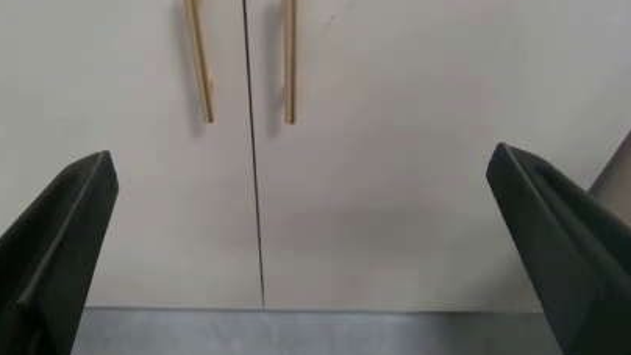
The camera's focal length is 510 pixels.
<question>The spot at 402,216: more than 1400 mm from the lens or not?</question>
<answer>No.</answer>
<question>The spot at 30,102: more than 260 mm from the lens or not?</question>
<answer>Yes.</answer>
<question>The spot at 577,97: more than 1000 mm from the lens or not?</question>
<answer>No.</answer>
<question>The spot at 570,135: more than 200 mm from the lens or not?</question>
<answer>Yes.</answer>
